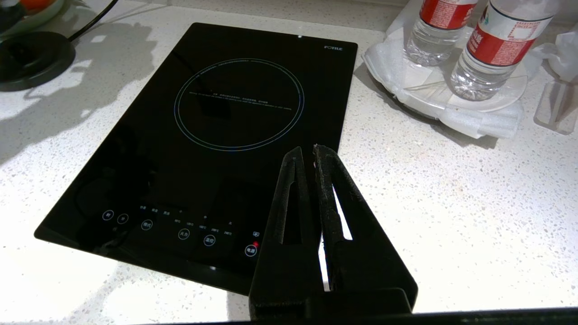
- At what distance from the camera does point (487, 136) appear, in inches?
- 15.6 in
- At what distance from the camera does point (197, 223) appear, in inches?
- 12.8 in
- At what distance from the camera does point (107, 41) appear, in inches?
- 20.7 in
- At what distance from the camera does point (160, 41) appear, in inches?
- 20.5 in
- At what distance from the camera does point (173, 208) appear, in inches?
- 13.2 in
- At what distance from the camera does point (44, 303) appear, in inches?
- 11.3 in
